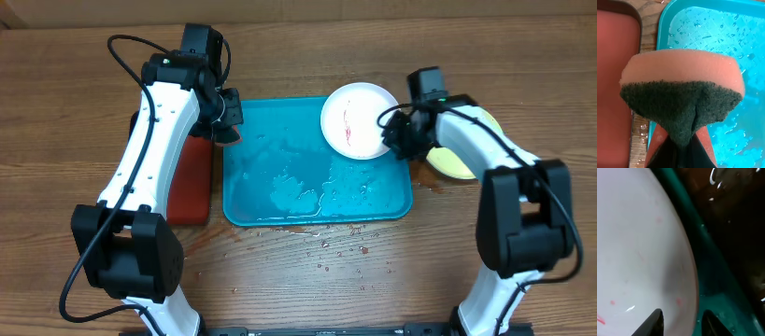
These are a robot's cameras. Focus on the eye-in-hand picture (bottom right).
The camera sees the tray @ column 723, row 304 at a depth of 11 cm.
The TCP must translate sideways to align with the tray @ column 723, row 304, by 3 cm to the right.
